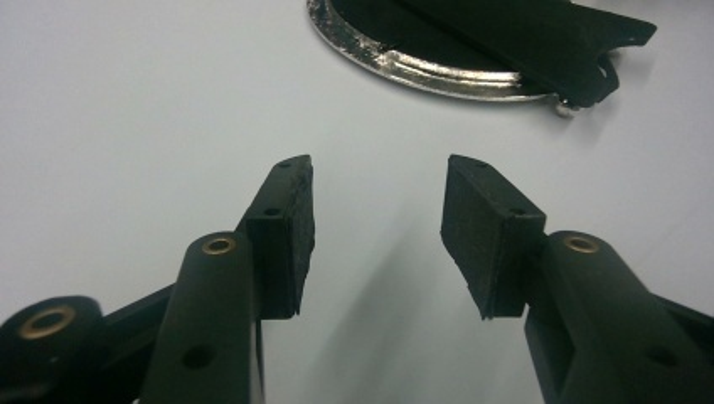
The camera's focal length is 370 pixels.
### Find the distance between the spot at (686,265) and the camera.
Approx. 0.129 metres

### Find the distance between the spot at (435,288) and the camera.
Approx. 0.129 metres

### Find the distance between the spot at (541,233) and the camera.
Approx. 0.077 metres

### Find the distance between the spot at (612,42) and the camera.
Approx. 0.173 metres

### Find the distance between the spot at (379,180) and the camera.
Approx. 0.156 metres

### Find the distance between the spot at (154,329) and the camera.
Approx. 0.065 metres

